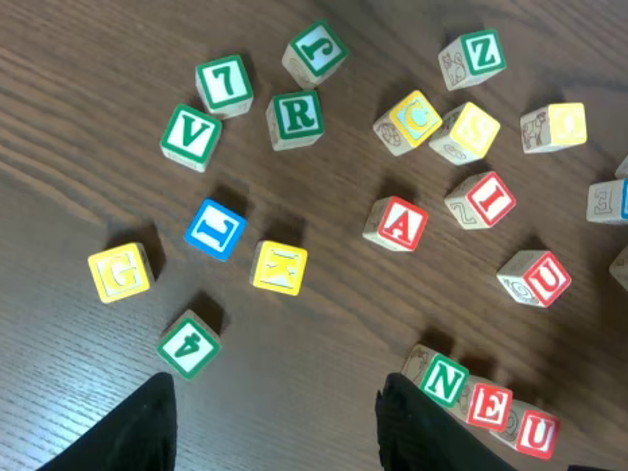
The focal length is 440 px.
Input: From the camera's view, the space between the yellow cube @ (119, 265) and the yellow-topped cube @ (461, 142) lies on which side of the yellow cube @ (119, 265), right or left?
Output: Right
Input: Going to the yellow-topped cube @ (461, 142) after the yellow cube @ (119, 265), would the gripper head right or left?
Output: Right
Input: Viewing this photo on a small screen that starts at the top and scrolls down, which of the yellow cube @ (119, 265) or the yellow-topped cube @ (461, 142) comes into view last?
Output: The yellow cube
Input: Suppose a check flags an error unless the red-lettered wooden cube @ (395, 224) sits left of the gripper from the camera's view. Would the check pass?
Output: No
